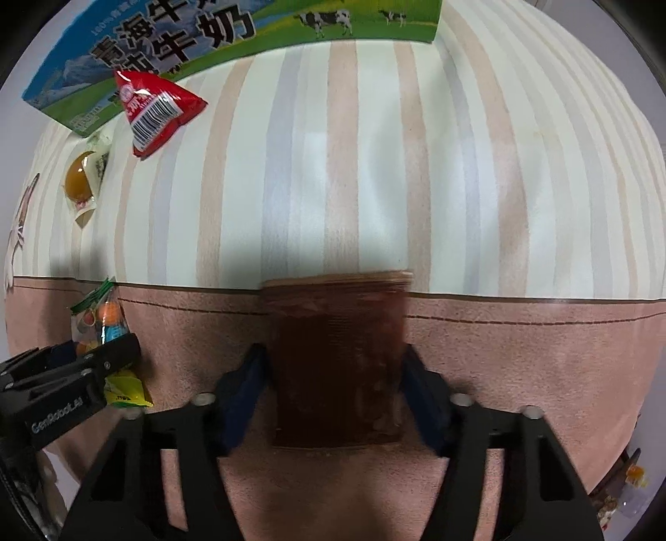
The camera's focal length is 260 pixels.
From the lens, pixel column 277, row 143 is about 0.104 metres away.
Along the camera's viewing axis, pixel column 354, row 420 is 0.098 metres out.
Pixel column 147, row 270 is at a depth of 0.116 metres.
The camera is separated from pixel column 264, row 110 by 0.104 metres.
